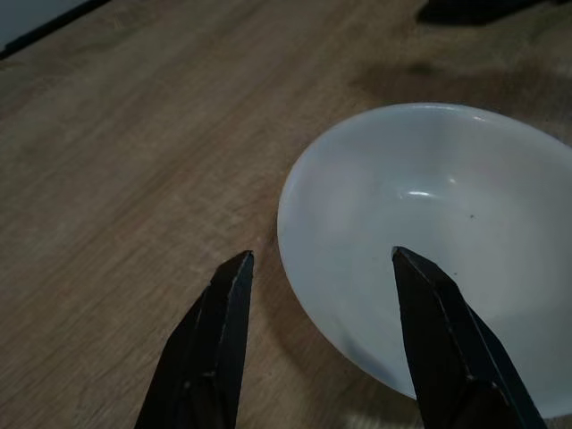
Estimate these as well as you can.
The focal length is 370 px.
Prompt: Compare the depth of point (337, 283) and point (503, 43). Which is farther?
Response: Point (503, 43)

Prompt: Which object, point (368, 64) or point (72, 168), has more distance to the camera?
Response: Point (368, 64)

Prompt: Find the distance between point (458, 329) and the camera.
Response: 0.075 meters

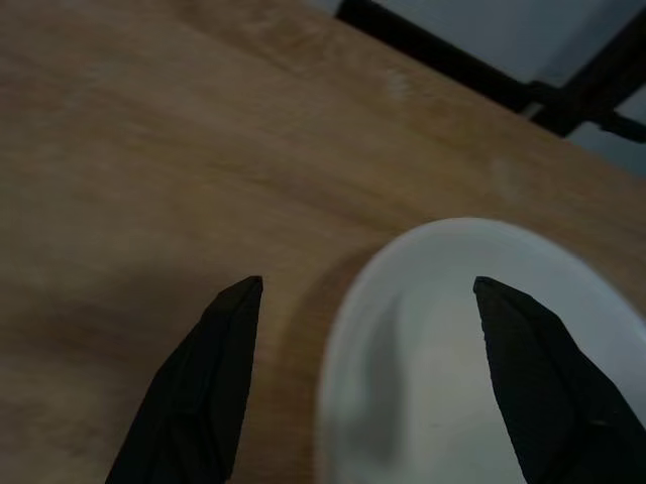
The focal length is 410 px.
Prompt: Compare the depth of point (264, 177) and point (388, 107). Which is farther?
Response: Point (388, 107)

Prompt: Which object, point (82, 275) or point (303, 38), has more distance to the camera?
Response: Point (303, 38)

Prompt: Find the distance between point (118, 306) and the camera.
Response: 0.122 meters

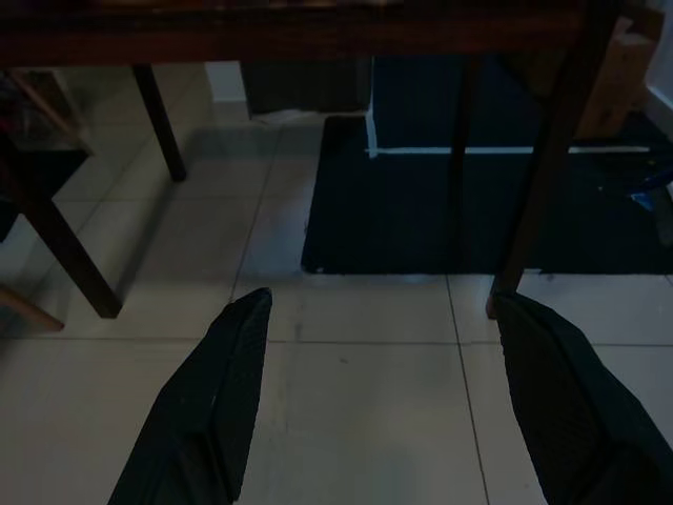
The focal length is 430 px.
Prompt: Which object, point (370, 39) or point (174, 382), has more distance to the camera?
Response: Point (370, 39)

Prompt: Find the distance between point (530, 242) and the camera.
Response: 0.785 meters

